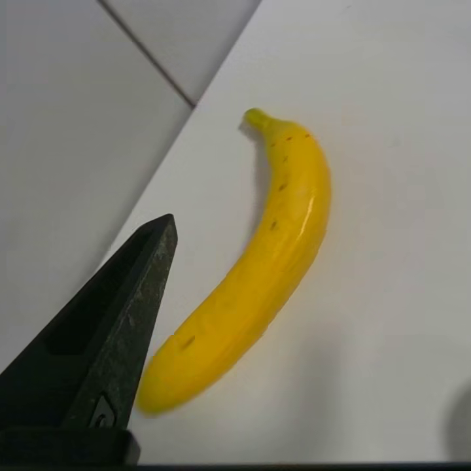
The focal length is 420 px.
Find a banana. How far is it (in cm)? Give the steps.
Position in the image: (222, 329)
Edge pixels: (199, 393), (303, 127)
Size in the image = √((303 − 199)² + (393 − 127)²) = 286 px
True size ≈ 16.5 cm
Depth = focal length × true size / size in the image = 420 × 16.5 / 286 = 24.2 cm
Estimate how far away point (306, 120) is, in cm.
29.2
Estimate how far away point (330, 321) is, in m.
0.25
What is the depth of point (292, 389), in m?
0.25
